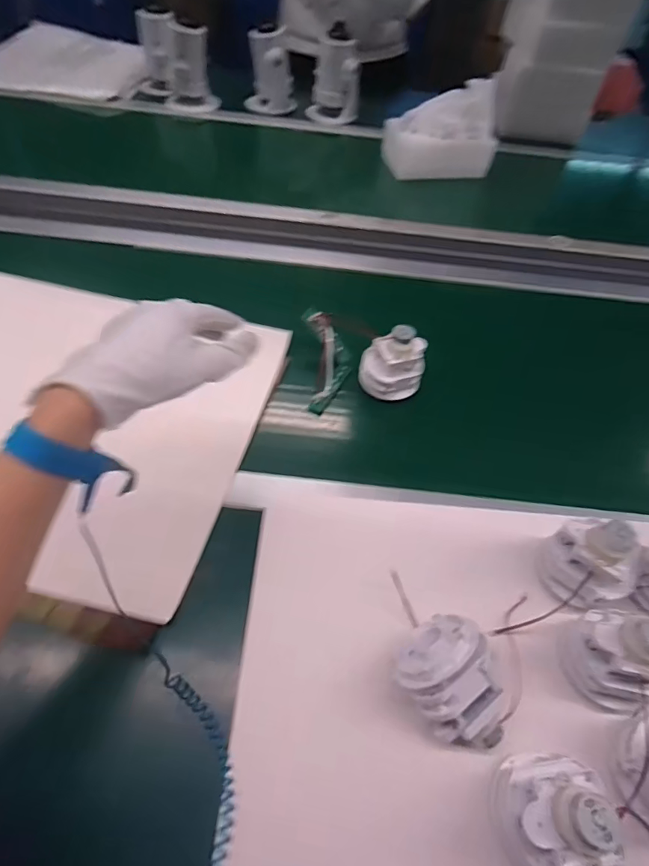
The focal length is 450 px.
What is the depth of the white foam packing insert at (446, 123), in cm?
92.7
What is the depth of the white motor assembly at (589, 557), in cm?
38.6
